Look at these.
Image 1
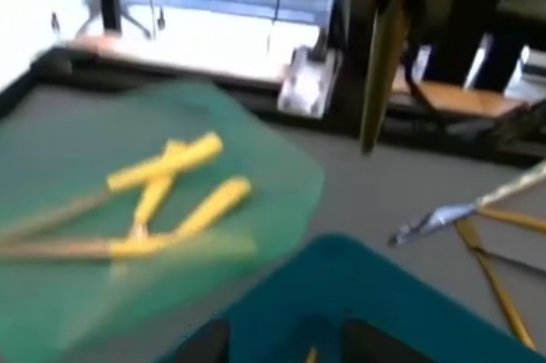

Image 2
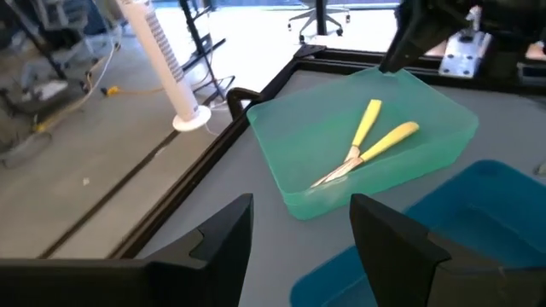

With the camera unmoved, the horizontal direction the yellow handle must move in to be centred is left.
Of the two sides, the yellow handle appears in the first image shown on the left.
